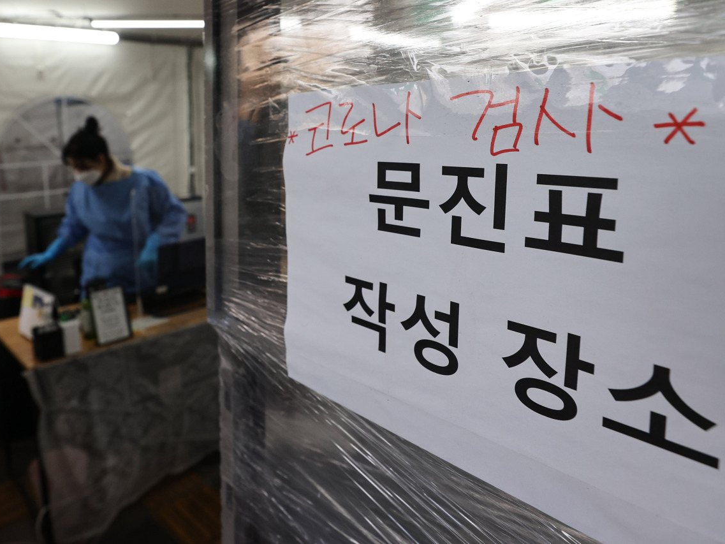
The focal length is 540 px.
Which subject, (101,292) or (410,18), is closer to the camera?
(410,18)

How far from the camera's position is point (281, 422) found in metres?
0.71

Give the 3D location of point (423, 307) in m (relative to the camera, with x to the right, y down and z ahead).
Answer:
(0.06, 0.03, 0.49)

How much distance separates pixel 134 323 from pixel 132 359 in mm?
198

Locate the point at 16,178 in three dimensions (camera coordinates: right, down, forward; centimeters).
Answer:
(-243, -66, 377)

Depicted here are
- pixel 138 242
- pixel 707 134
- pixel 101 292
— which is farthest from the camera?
pixel 138 242

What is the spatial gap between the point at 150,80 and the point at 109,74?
0.34m

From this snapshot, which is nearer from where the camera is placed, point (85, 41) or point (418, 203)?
point (418, 203)

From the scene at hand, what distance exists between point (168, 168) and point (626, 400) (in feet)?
15.7

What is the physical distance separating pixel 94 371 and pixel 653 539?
209cm

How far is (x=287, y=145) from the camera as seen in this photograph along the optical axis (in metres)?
0.60

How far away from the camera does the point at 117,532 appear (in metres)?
2.20

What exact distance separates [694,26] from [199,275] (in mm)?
2365

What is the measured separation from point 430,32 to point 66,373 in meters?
1.97

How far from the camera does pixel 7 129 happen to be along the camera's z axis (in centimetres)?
367

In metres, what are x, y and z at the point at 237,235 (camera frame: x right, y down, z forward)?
(-0.17, -0.05, 0.72)

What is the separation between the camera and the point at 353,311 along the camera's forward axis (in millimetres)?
563

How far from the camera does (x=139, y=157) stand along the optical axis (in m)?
4.44

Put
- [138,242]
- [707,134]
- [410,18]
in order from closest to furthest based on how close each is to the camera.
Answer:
1. [707,134]
2. [410,18]
3. [138,242]

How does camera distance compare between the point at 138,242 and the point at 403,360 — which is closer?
the point at 403,360

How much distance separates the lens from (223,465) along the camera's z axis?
842 millimetres

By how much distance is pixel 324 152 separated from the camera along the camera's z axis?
553 mm

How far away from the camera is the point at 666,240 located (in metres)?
0.35
